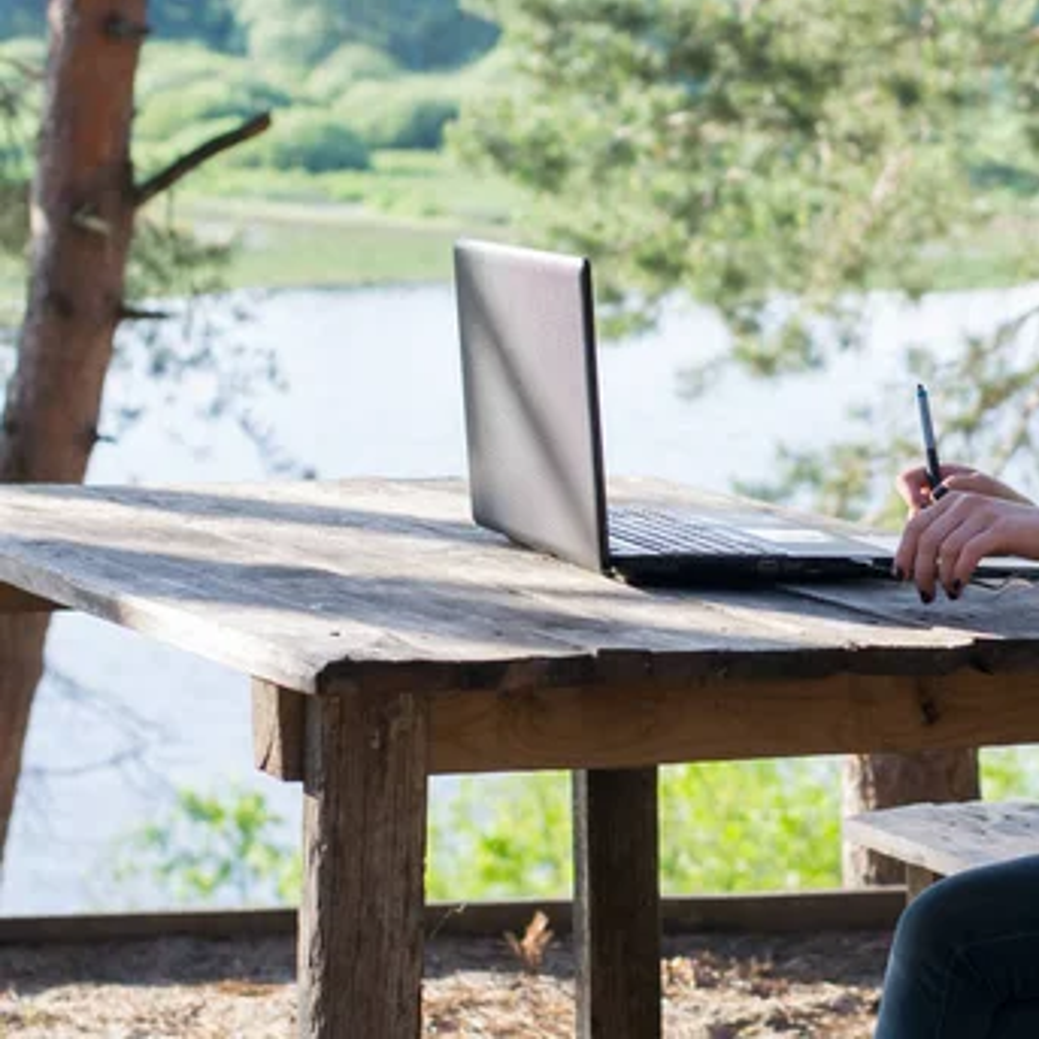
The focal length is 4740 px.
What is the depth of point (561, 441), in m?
3.90
